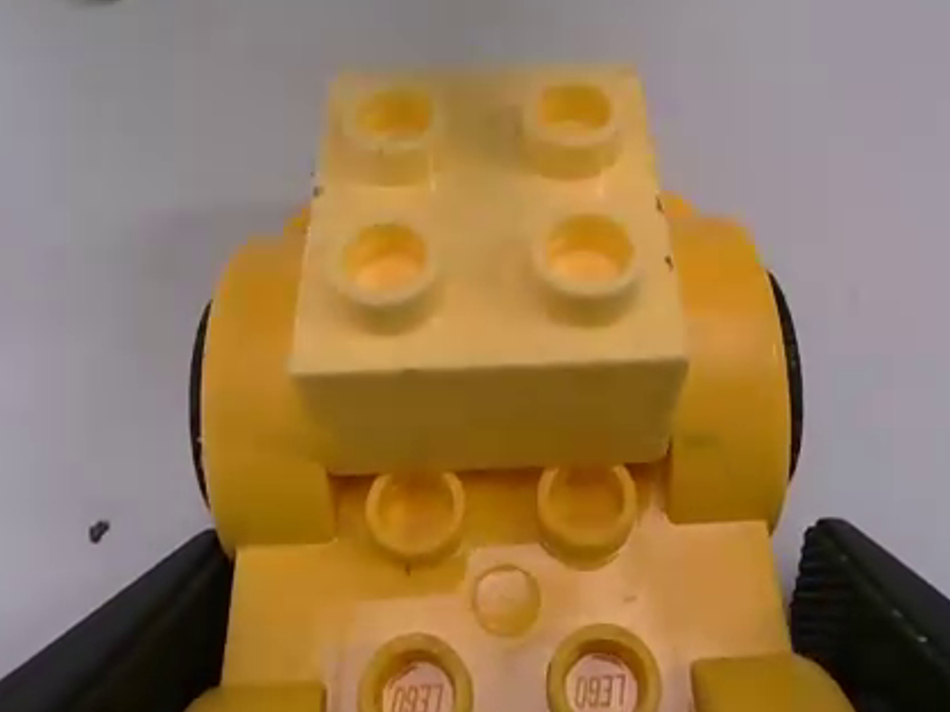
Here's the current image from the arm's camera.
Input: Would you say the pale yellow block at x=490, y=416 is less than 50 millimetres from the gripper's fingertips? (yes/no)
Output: Yes.
